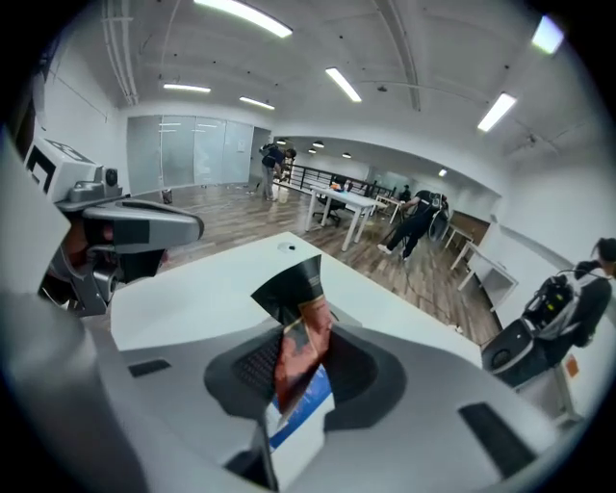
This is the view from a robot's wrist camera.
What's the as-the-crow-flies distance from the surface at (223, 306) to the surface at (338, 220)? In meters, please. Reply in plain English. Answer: Close to 2.90 metres.
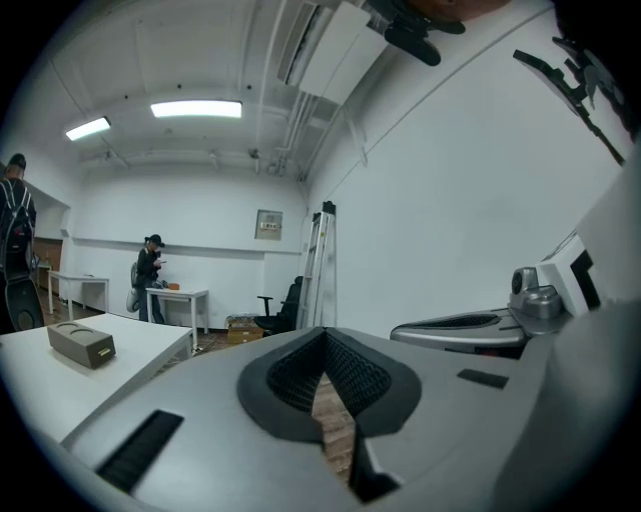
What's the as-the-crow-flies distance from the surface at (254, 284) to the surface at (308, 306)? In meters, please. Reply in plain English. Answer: Close to 1.43 metres.
